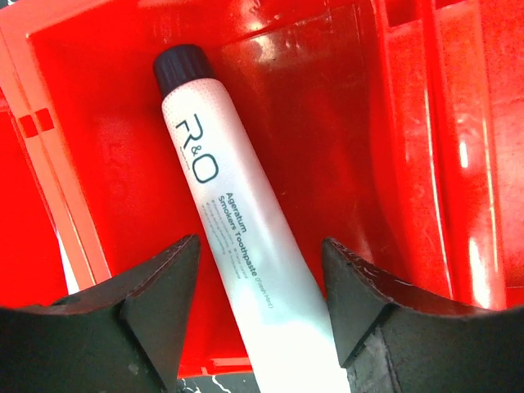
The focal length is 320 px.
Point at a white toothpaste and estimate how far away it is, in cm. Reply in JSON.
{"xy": [277, 303], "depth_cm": 12.1}
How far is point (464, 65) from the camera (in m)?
0.073
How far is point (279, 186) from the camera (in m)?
0.172
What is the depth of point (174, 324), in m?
0.110
